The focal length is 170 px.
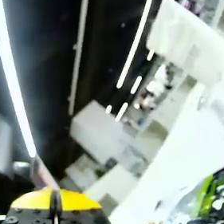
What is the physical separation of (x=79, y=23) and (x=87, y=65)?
120.4 cm

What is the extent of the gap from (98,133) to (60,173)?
90.90 inches

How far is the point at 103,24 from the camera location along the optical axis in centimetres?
329.9

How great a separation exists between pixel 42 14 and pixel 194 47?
8.360 ft

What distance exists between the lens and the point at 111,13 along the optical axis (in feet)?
10.61

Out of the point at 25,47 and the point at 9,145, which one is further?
the point at 25,47

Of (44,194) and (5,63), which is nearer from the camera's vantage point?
(44,194)

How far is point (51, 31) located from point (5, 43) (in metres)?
1.01

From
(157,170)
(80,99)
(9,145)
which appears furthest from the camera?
(80,99)

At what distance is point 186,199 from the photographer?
23.8cm

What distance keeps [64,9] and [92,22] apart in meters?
0.76

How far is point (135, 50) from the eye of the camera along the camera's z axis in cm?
517.7

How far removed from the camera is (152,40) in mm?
159

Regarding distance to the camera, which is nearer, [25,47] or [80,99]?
[25,47]

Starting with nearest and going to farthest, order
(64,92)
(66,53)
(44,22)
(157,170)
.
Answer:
(157,170)
(44,22)
(66,53)
(64,92)

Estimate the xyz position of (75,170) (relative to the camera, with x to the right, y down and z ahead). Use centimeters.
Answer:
(-110.9, 190.2, 513.0)

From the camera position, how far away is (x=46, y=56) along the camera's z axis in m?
2.65

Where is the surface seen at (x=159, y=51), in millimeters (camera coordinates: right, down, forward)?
(51, -59, 159)

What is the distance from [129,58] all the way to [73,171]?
158.65 inches

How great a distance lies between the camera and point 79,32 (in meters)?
2.84

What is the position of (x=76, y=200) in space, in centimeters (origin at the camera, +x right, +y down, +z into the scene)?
(-1.7, 5.1, 8.6)

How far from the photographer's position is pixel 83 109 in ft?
16.08

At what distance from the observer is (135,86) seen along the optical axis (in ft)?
20.80
